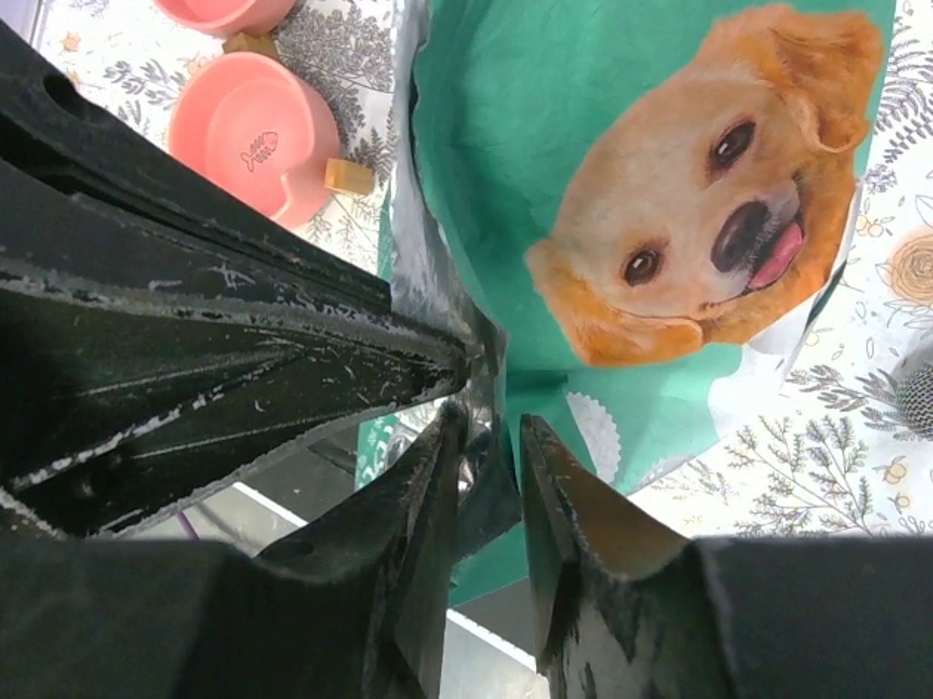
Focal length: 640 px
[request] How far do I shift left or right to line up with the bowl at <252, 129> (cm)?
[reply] left by 18.4 cm
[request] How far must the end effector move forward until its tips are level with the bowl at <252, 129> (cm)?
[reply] approximately 36.4 cm
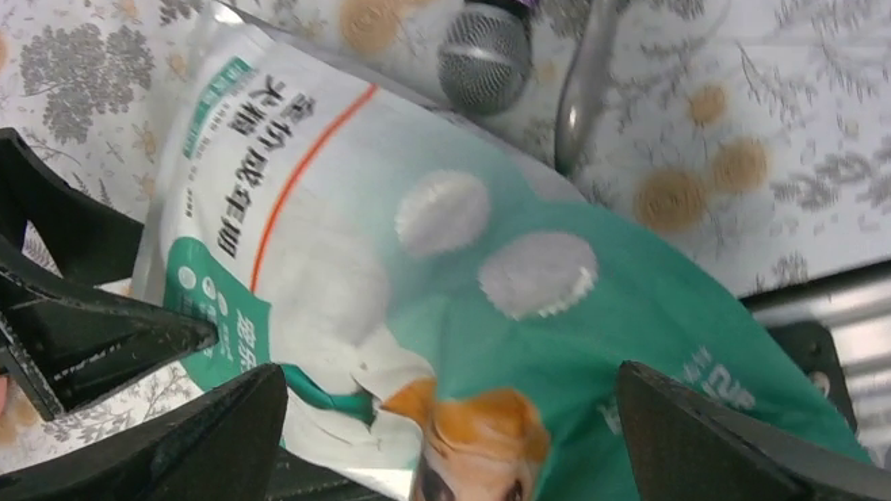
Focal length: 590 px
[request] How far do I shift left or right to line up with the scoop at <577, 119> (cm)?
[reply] right by 6.5 cm
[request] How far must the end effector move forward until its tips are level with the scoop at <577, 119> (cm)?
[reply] approximately 18.7 cm
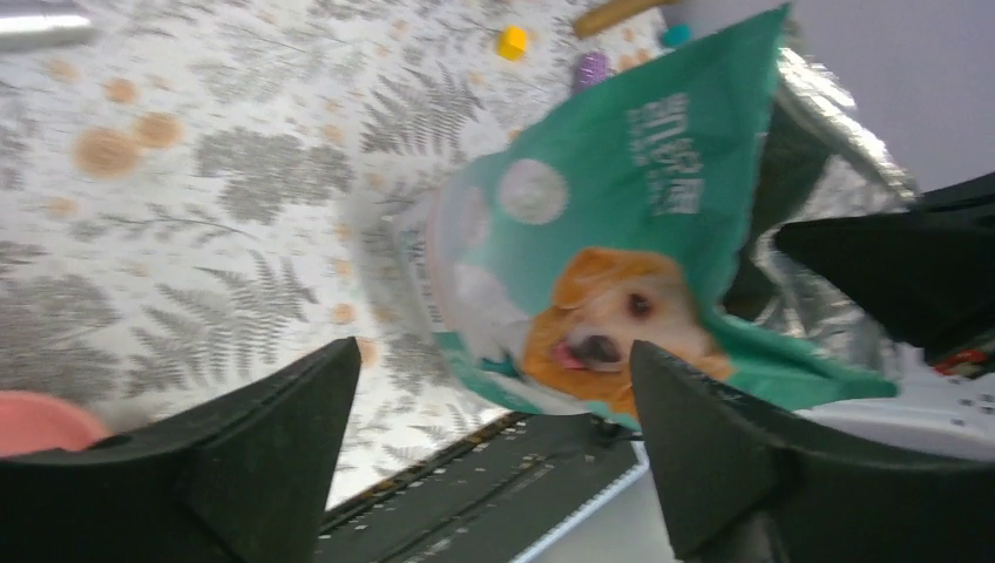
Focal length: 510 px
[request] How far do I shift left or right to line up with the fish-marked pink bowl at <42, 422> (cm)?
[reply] left by 29.8 cm
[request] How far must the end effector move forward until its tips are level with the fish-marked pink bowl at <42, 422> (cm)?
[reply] approximately 6.0 cm
